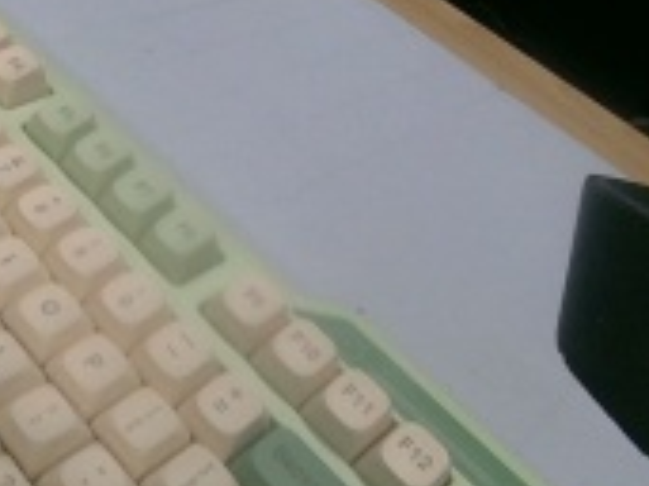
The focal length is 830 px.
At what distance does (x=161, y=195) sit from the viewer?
235 millimetres

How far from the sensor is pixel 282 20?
422mm

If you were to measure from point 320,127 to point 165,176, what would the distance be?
0.131 meters

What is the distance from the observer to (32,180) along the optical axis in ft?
0.745

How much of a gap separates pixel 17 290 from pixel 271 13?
259mm

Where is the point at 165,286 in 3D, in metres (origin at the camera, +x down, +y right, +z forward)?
(0.012, -0.044, 0.225)

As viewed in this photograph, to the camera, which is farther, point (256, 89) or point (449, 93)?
point (449, 93)

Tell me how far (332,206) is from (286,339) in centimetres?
11.8

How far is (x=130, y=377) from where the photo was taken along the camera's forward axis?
0.198 m

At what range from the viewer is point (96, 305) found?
208mm

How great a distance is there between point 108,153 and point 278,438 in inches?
3.95

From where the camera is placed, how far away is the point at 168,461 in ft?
0.614

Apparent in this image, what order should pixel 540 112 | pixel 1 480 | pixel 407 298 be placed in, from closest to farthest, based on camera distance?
pixel 1 480 → pixel 407 298 → pixel 540 112

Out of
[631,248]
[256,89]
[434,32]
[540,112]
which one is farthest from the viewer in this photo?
[434,32]

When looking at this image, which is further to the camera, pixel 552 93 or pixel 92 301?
pixel 552 93

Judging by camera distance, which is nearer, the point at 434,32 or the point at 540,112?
the point at 540,112

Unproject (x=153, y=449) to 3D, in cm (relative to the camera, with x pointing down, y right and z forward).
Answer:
(4.7, -3.9, 18.7)

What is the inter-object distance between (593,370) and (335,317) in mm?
140

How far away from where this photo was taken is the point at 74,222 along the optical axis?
0.223 metres

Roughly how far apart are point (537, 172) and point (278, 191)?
0.140 meters

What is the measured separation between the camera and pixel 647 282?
93 mm

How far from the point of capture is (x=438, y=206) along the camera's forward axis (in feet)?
1.158

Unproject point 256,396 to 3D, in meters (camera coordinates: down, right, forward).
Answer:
(0.037, -0.017, 0.204)
